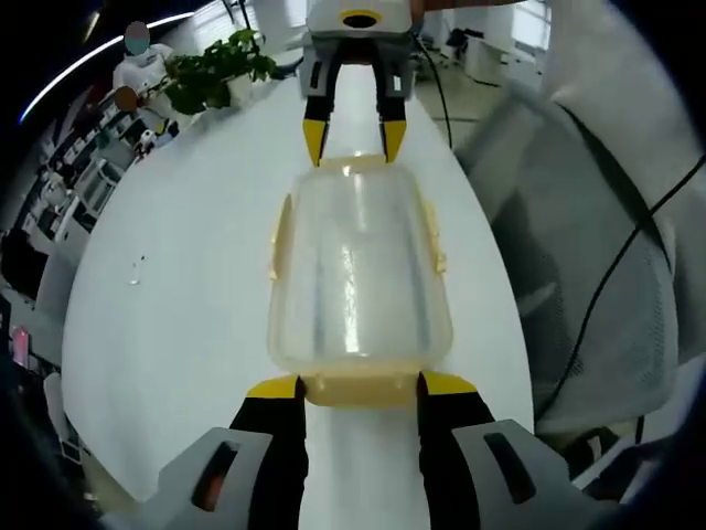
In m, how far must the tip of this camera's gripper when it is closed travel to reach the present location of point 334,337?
0.054

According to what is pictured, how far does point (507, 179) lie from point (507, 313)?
0.194 m

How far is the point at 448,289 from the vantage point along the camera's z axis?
23.8 centimetres

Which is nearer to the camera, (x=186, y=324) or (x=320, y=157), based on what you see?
(x=320, y=157)

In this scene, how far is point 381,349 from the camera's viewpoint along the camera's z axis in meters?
0.170

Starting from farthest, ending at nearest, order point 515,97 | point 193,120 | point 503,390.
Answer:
point 193,120, point 515,97, point 503,390

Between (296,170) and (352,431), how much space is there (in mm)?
366

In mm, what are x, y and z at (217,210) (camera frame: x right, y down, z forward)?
(-233, -92, 329)

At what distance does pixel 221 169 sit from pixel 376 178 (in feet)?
1.197

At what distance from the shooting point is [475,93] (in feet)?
7.016

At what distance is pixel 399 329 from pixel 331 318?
0.055 metres

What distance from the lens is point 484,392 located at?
0.184m

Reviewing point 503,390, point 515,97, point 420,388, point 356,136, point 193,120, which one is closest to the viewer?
point 420,388

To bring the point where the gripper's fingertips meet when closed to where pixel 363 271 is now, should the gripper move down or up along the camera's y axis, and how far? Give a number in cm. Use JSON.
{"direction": "up", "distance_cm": 4.6}

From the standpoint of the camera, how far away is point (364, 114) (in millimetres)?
426

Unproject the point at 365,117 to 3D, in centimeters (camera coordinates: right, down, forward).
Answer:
(1.4, -30.9, 41.8)

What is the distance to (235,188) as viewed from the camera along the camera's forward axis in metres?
0.349

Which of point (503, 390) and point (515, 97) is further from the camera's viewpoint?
point (515, 97)

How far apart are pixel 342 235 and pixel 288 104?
21.11 inches

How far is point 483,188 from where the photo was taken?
12.53 inches

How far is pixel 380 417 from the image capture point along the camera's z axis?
0.185 meters

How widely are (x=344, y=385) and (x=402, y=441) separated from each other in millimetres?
129

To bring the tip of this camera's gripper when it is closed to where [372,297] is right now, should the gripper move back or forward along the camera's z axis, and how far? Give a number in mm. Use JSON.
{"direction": "forward", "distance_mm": 62}

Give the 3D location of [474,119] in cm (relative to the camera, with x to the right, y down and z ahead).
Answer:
(114.8, -144.5, 177.4)

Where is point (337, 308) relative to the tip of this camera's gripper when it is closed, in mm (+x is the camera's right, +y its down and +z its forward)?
(-15, -16, 61)

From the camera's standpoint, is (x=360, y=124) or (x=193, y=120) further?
(x=193, y=120)

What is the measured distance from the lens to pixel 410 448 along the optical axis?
16.6 centimetres
